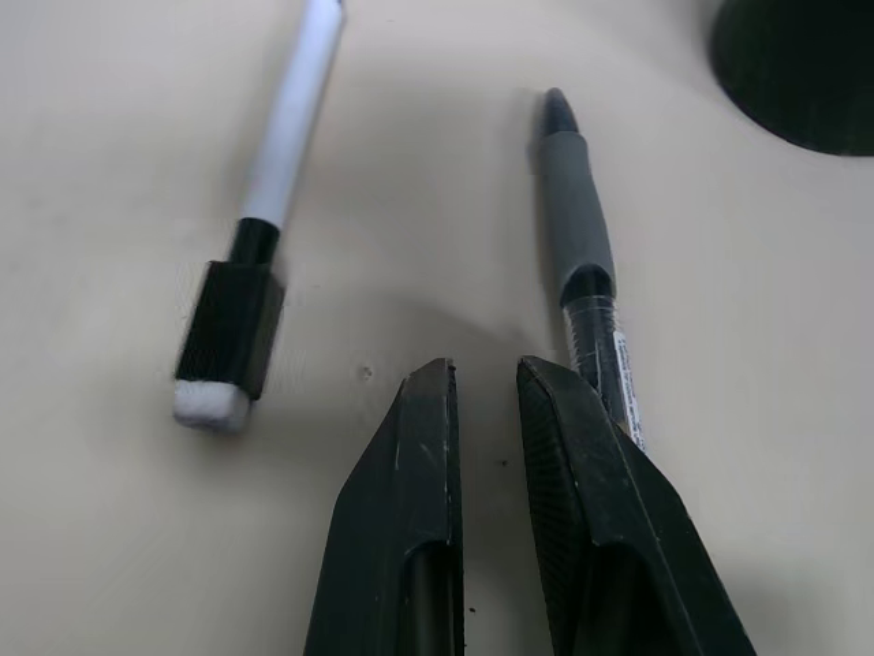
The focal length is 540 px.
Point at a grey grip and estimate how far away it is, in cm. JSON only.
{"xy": [571, 205], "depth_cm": 10.9}
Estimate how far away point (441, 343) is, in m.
0.107
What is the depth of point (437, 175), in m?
0.121
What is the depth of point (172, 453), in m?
0.097
